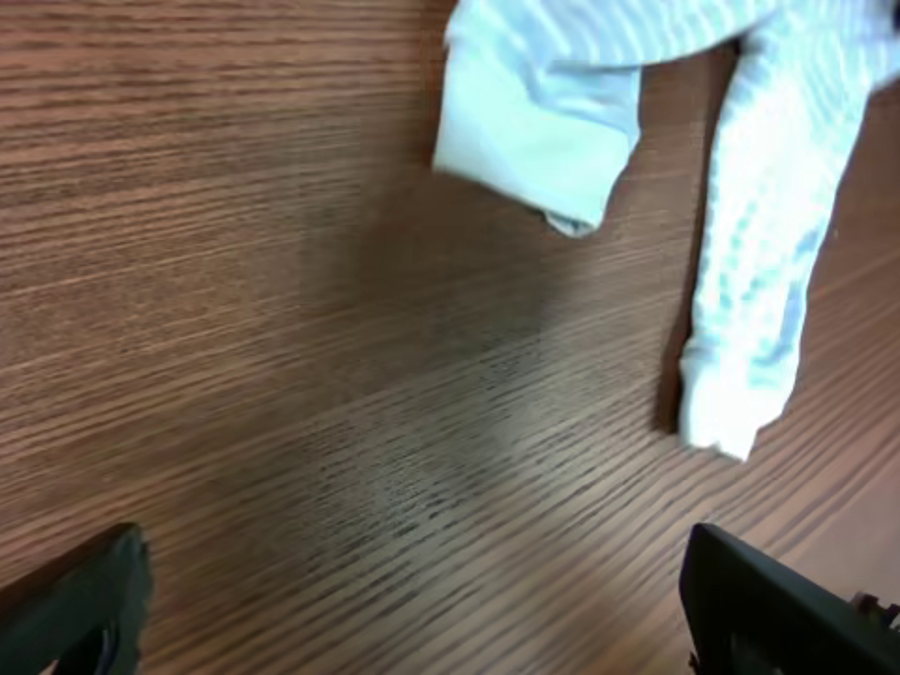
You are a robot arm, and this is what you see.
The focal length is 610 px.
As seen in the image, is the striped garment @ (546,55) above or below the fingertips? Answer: above
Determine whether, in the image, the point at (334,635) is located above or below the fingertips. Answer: below
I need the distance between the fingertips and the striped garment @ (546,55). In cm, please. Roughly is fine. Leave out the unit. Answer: 16
